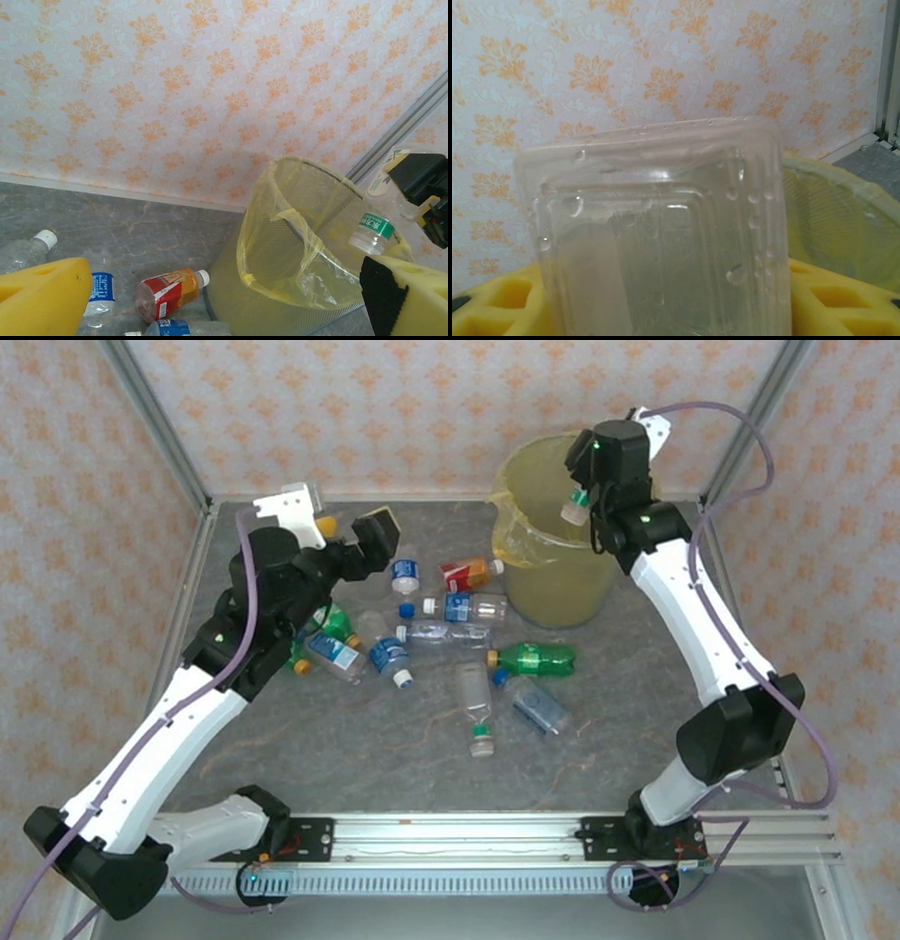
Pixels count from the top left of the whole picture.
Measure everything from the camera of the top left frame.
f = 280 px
**Question:** Can you tell which is nearer the fingertips, the bin at (301, 258) or the held bottle at (375, 231)?
**Answer:** bin

